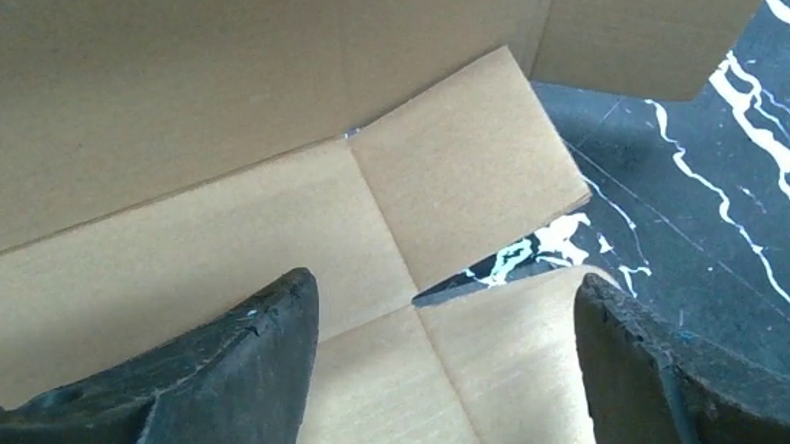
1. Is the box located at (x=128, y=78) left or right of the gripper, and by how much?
71 mm left
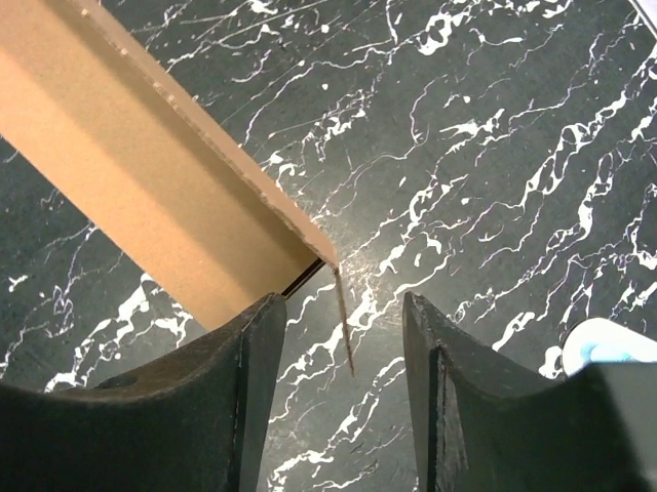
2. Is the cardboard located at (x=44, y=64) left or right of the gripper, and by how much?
114 mm left
